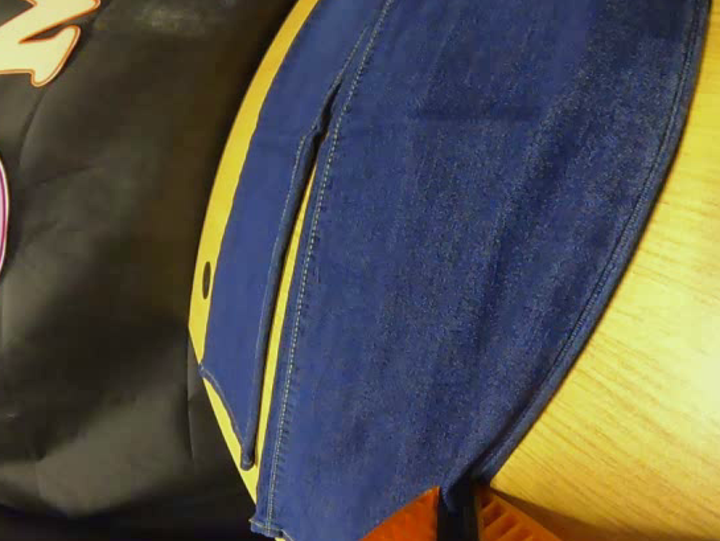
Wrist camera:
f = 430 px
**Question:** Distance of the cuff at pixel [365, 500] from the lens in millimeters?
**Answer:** Depth: 168 mm.

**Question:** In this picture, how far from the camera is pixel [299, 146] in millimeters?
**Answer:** I'd say 292 mm.

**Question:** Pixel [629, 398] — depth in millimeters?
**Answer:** 81 mm or so.

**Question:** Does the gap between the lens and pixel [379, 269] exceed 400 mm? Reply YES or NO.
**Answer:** NO

